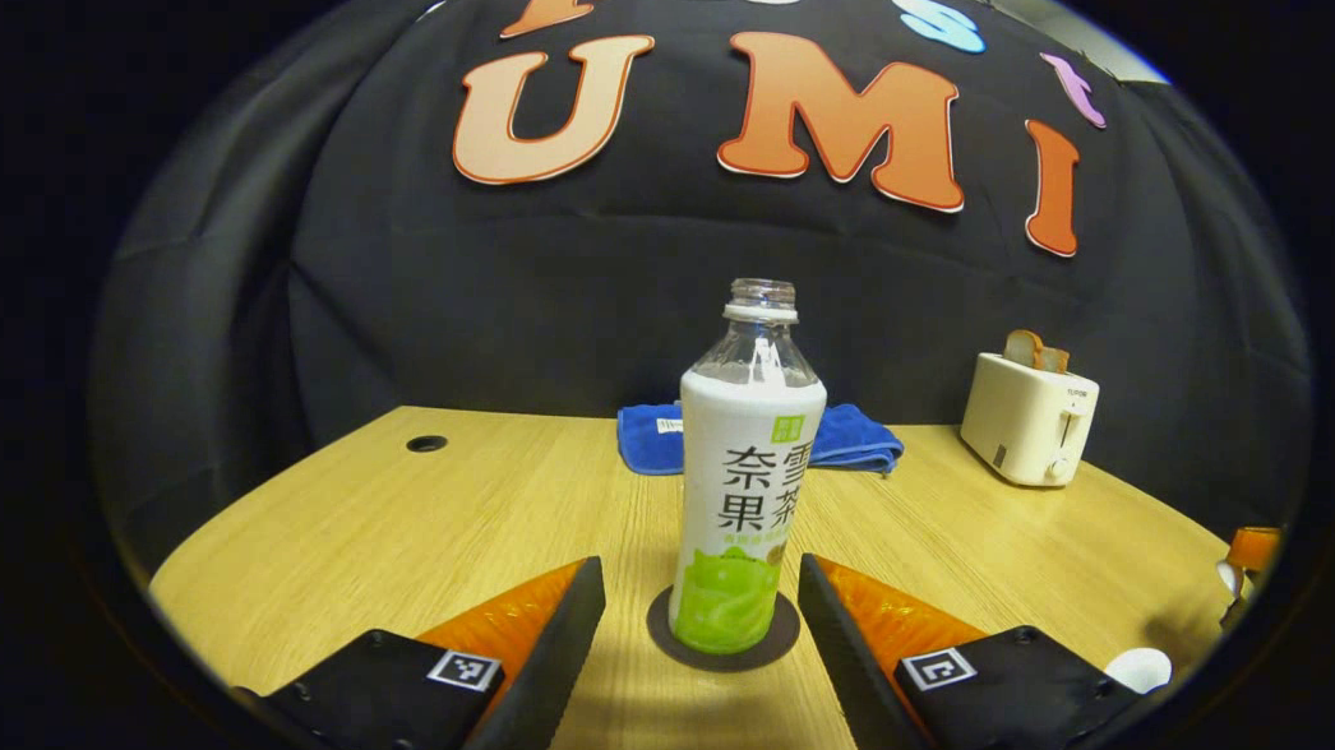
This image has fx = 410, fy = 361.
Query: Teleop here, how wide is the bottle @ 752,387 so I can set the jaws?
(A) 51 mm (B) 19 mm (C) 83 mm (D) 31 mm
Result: (A)
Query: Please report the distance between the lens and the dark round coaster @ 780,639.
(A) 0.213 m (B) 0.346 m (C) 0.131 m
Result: (A)
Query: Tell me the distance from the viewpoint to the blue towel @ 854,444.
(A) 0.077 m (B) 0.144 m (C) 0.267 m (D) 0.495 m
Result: (D)
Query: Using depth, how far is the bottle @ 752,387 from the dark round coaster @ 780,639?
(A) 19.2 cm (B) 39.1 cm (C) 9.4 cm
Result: (A)
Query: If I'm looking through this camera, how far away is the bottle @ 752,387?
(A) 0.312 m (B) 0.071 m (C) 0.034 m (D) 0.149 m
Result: (D)
